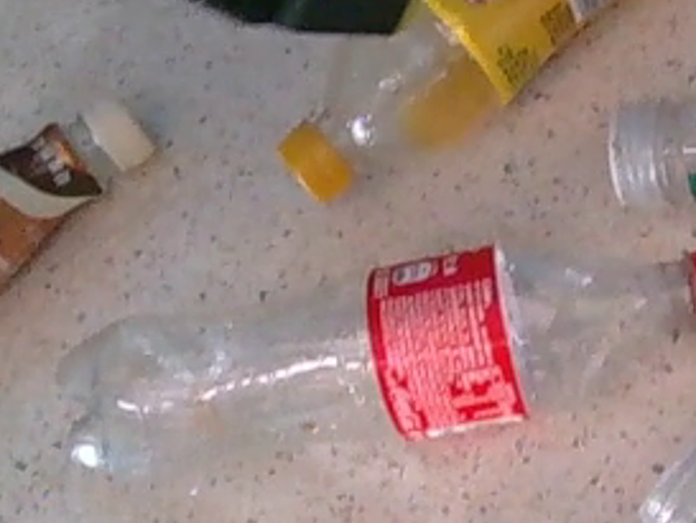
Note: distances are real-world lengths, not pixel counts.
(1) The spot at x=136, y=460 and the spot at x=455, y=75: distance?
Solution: Around 0.182 metres.
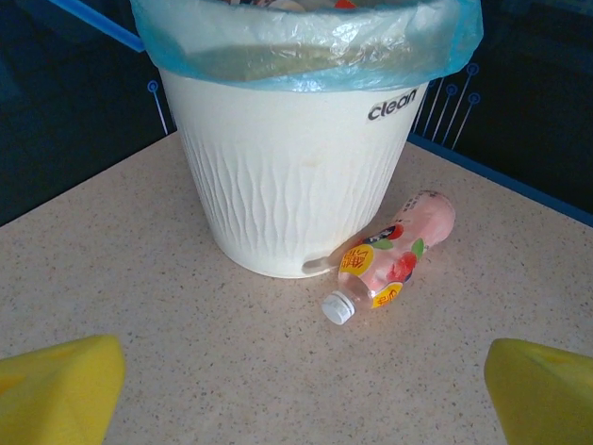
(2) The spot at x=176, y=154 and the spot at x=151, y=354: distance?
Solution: Around 0.324 metres.
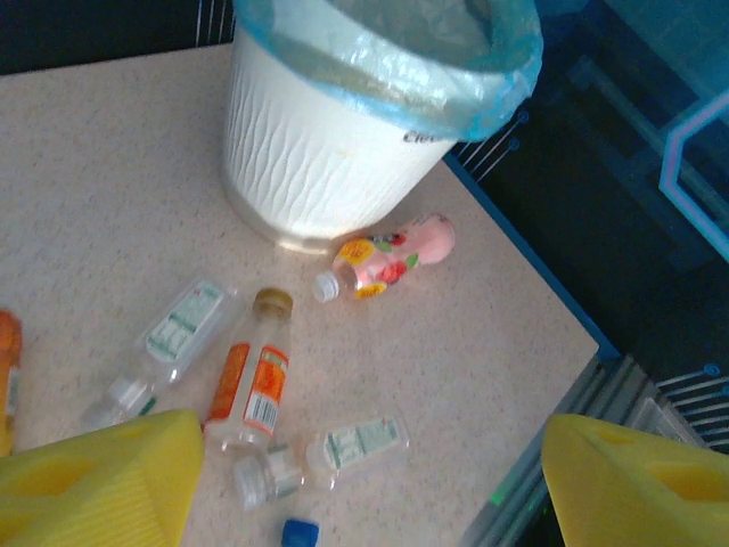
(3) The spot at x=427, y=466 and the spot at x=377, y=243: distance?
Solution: Around 0.254 metres.
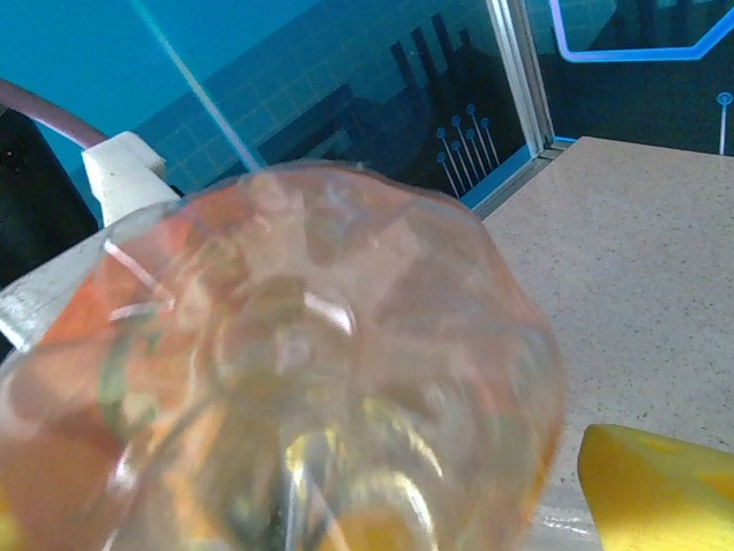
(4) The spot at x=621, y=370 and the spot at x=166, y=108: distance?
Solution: Around 0.634 metres.
